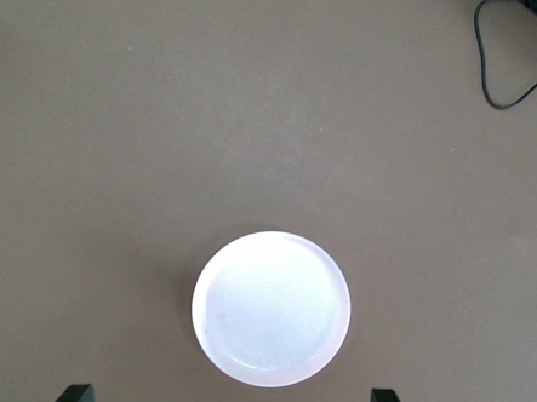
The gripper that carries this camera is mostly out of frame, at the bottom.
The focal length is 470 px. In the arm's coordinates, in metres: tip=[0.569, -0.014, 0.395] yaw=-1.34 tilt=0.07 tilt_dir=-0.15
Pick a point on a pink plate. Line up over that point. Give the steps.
Pink plate: pixel (272, 308)
Going straight down, the gripper lands at: (246, 262)
Gap right in the picture ≈ 0.030 m
Gap up in the picture ≈ -0.056 m
Picture right, in the arm's axes = (cos(yaw), sin(yaw)) = (cos(-1.34), sin(-1.34)) = (0.229, -0.973)
Picture up, in the arm's axes = (-sin(yaw), cos(yaw)) = (0.973, 0.229)
Move = gap right × picture right + gap up × picture up = 0.030 × (0.229, -0.973) + (-0.056) × (0.973, 0.229) = (-0.048, -0.042) m
New position = tip + move = (0.569, -0.014) + (-0.048, -0.042) = (0.521, -0.056) m
Length of the move = √((-0.048)² + (-0.042)²) = 0.064 m
Lined up already (within 0.02 m)? 0.064 ≥ 0.02, so no
